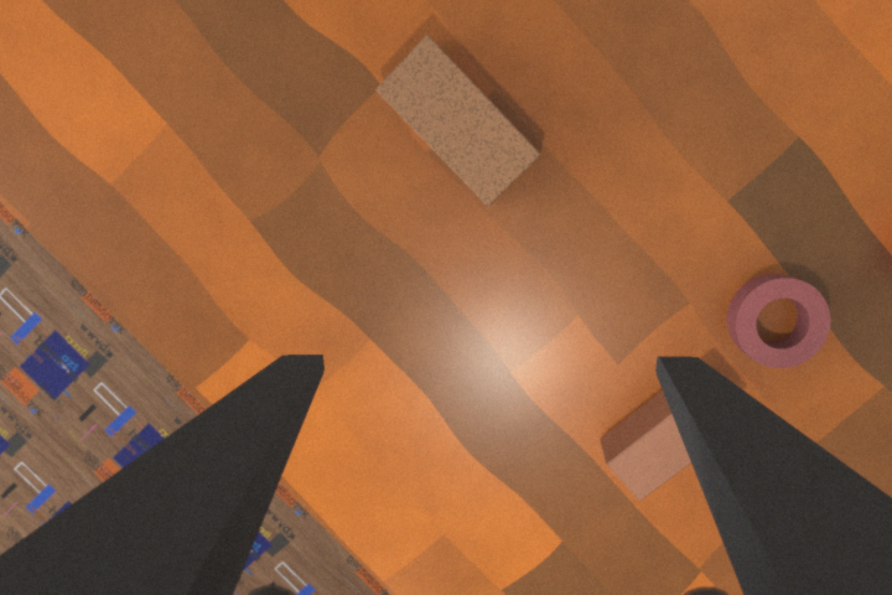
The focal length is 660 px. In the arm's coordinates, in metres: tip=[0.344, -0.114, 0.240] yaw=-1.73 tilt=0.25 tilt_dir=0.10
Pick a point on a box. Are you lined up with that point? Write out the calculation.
Box: pixel (457, 120)
Going straight down, the gripper lands at: (520, 237)
Offset right in the image ≈ -0.037 m
Offset up in the image ≈ 0.070 m
Image right, in the arm's axes = (cos(yaw), sin(yaw)) = (cos(-1.73), sin(-1.73)) = (-0.159, -0.987)
Image up, in the arm's axes = (-sin(yaw), cos(yaw)) = (0.987, -0.159)
Move = offset right × image right + offset up × image up = -0.037 × (-0.159, -0.987) + 0.070 × (0.987, -0.159) = (0.075, 0.025) m
Goal = tip + move = (0.344, -0.114) + (0.075, 0.025) = (0.419, -0.089) m
Length of the move = √(0.075² + 0.025²) = 0.079 m
Lined up (within 0.02 m)? 0.079 ≥ 0.02, so no
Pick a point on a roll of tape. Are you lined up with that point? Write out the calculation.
Roll of tape: pixel (804, 329)
Going straight down, the gripper lands at: (520, 237)
Offset right in the image ≈ 0.177 m
Offset up in the image ≈ -0.055 m
Image right, in the arm's axes = (cos(yaw), sin(yaw)) = (cos(-1.73), sin(-1.73)) = (-0.159, -0.987)
Image up, in the arm's axes = (-sin(yaw), cos(yaw)) = (0.987, -0.159)
Move = offset right × image right + offset up × image up = 0.177 × (-0.159, -0.987) + (-0.055) × (0.987, -0.159) = (-0.082, -0.166) m
Goal = tip + move = (0.344, -0.114) + (-0.082, -0.166) = (0.262, -0.280) m
Length of the move = √((-0.082)² + (-0.166)²) = 0.185 m
Lined up (within 0.02 m)? 0.185 ≥ 0.02, so no
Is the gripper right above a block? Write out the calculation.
Block: pixel (646, 448)
Going straight down, the gripper lands at: (520, 237)
Offset right in the image ≈ 0.079 m
Offset up in the image ≈ -0.123 m
Image right, in the arm's axes = (cos(yaw), sin(yaw)) = (cos(-1.73), sin(-1.73)) = (-0.159, -0.987)
Image up, in the arm's axes = (-sin(yaw), cos(yaw)) = (0.987, -0.159)
Move = offset right × image right + offset up × image up = 0.079 × (-0.159, -0.987) + (-0.123) × (0.987, -0.159) = (-0.134, -0.058) m
Goal = tip + move = (0.344, -0.114) + (-0.134, -0.058) = (0.210, -0.172) m
Length of the move = √((-0.134)² + (-0.058)²) = 0.146 m
Lined up (within 0.02 m)? 0.146 ≥ 0.02, so no
